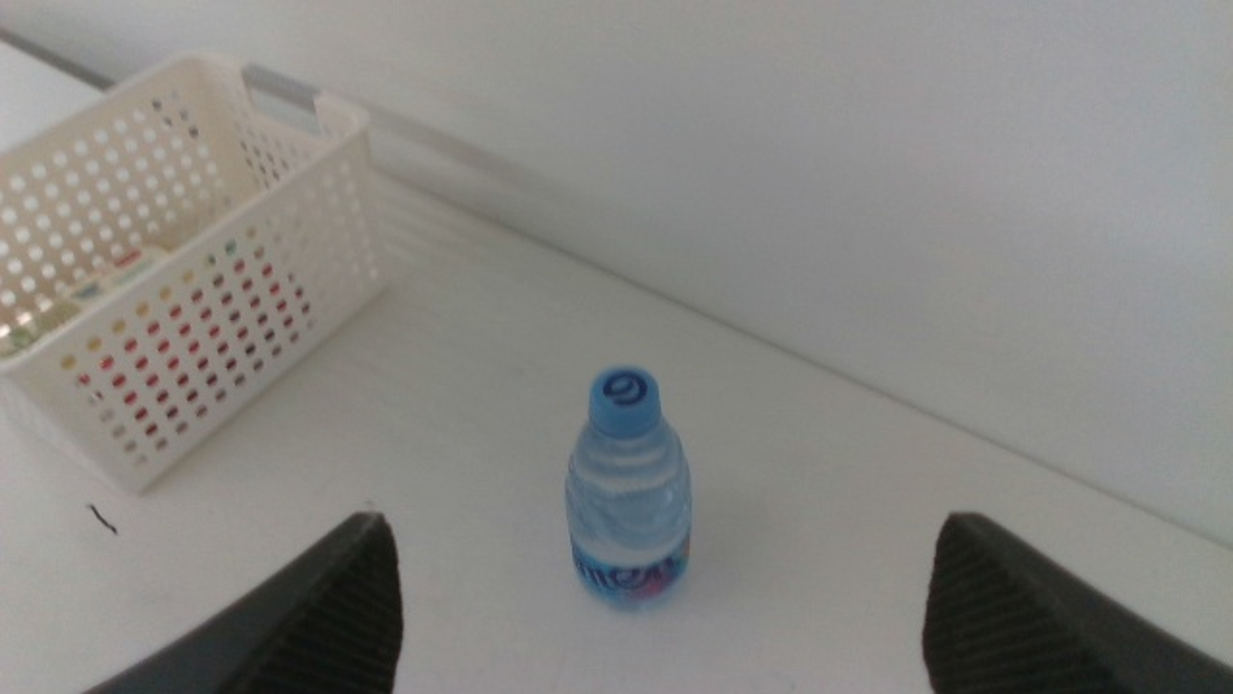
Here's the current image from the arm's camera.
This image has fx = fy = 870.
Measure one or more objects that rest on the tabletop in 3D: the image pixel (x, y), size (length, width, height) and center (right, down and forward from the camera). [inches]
- blue plastic water bottle: [627, 486]; [2.4, 1.3, 6.6]; [0.2, 3.2, 16.9] in

